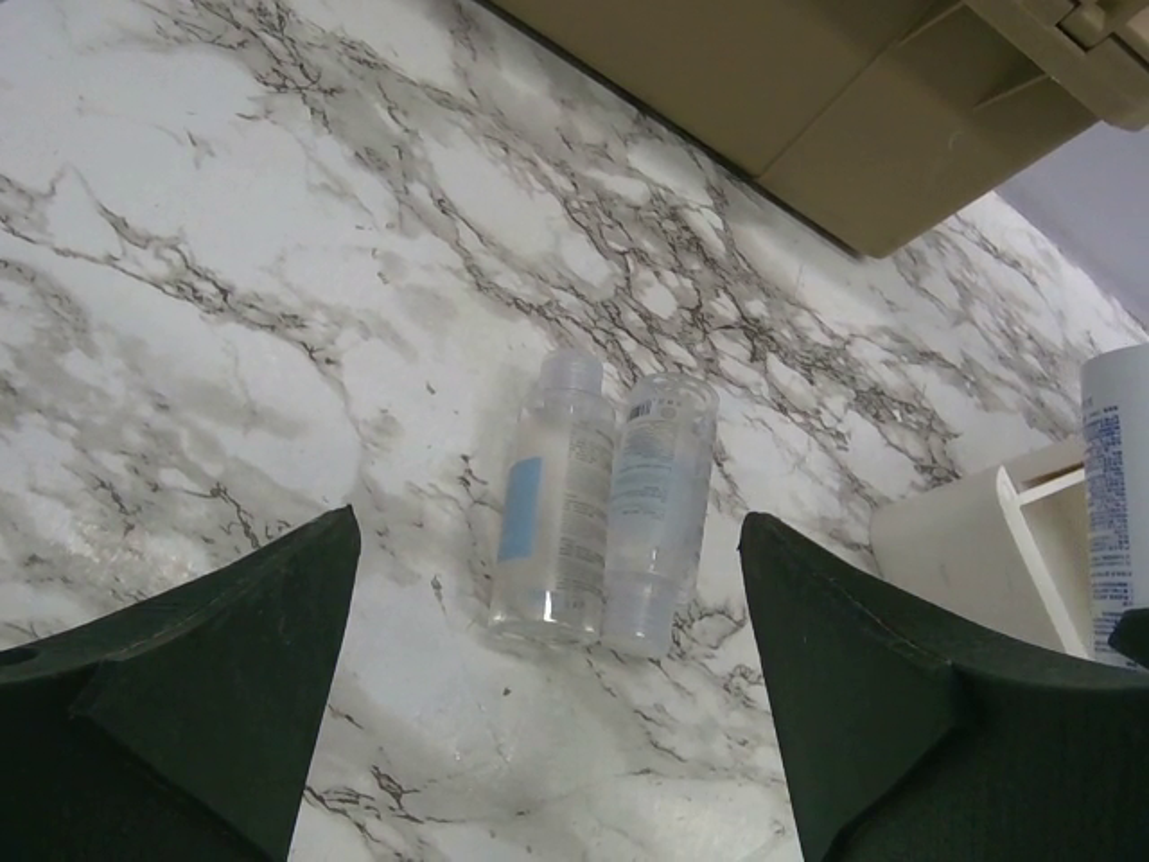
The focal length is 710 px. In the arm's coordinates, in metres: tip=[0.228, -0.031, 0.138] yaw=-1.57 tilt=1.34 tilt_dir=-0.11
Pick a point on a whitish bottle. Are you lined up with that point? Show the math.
Whitish bottle: at (552, 546)
Spot straight below the gripper: (404, 628)
Offset right in the image ≈ 0.041 m
Offset up in the image ≈ 0.026 m
Image right, in the arm's axes = (cos(yaw), sin(yaw)) = (cos(-1.57), sin(-1.57)) = (0.001, -1.000)
Image up, in the arm's axes = (-sin(yaw), cos(yaw)) = (1.000, 0.001)
Move = offset right × image right + offset up × image up = 0.041 × (0.001, -1.000) + 0.026 × (1.000, 0.001) = (0.026, -0.041) m
Target = tip + move = (0.228, -0.031) + (0.026, -0.041) = (0.254, -0.072) m
Length of the move = √(0.026² + (-0.041)²) = 0.049 m
Lined up (within 0.02 m)? 0.049 ≥ 0.02, so no
